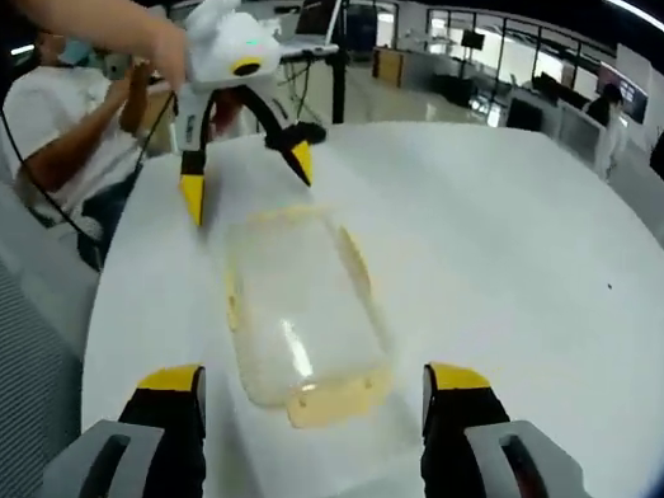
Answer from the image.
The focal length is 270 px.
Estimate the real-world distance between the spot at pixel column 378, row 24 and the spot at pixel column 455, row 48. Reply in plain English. Straight-line distance, the spot at pixel column 378, row 24 to the spot at pixel column 455, row 48: 143.9 cm.
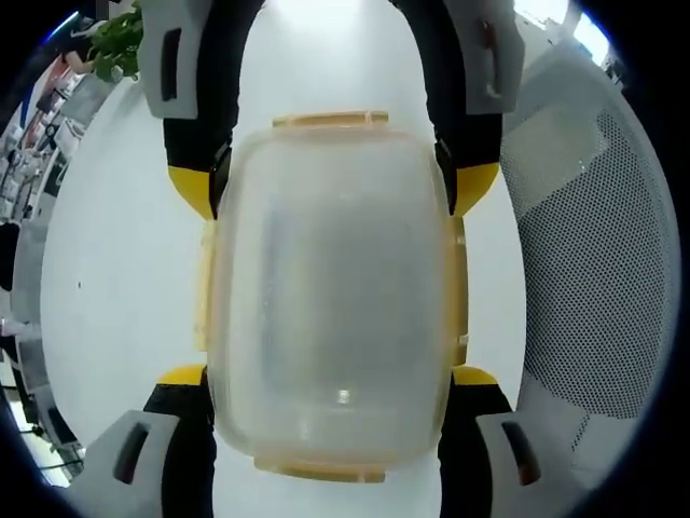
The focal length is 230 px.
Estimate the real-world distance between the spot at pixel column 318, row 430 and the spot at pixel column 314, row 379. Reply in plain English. Straight-line distance, the spot at pixel column 318, row 430 to the spot at pixel column 314, row 379: 3.8 cm.
